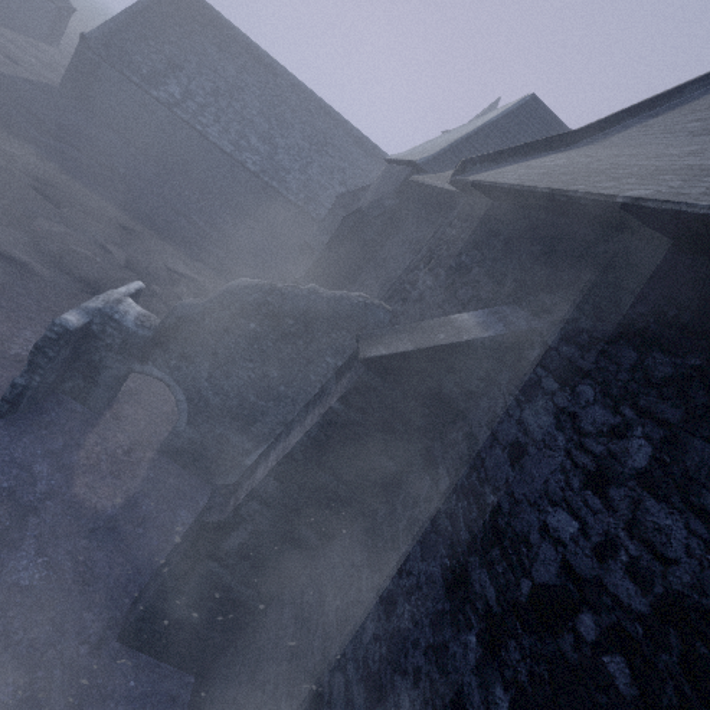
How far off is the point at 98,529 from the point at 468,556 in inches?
221

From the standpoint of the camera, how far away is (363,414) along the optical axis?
4.33 meters

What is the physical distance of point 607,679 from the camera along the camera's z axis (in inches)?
83.5

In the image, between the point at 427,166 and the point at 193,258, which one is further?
the point at 193,258

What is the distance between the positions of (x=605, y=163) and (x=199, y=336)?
19.9 feet

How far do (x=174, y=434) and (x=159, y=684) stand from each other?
3.94 meters

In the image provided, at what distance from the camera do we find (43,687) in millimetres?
4579

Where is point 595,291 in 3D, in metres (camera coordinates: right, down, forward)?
(1.86, -0.49, 3.78)

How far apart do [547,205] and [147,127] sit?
29249 mm

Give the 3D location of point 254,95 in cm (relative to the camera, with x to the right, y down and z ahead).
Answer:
(-670, -1695, 2994)

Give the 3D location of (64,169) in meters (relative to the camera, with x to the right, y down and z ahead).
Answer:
(-10.81, -6.88, 16.35)

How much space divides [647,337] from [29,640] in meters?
6.60

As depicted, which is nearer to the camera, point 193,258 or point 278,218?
point 193,258

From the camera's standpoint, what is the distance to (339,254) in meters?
15.5

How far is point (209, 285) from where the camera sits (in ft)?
54.8

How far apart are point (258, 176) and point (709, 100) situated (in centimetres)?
2537

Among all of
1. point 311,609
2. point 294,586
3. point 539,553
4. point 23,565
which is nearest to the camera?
point 539,553

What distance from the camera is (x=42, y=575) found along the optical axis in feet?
17.7

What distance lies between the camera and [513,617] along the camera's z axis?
2662 mm

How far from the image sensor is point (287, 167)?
29646 mm

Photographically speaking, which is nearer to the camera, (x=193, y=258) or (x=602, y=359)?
(x=602, y=359)

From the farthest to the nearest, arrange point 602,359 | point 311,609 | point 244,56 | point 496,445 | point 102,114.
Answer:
point 244,56 > point 102,114 > point 311,609 > point 496,445 > point 602,359

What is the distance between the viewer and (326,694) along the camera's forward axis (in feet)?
11.6
